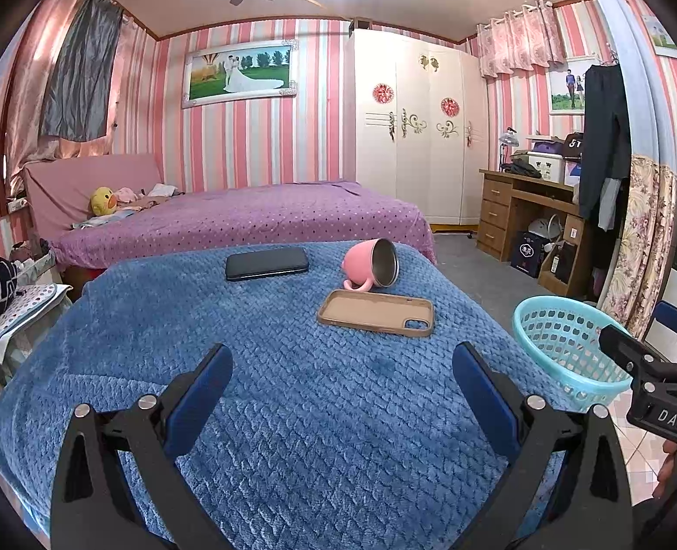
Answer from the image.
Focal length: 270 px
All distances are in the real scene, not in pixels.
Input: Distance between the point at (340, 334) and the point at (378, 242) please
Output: Approx. 0.17 metres
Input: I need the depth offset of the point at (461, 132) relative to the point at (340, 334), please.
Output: Approx. 2.05 metres
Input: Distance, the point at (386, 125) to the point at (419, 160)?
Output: Approx. 0.49 metres
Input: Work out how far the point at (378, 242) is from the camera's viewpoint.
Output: Approx. 0.43 metres
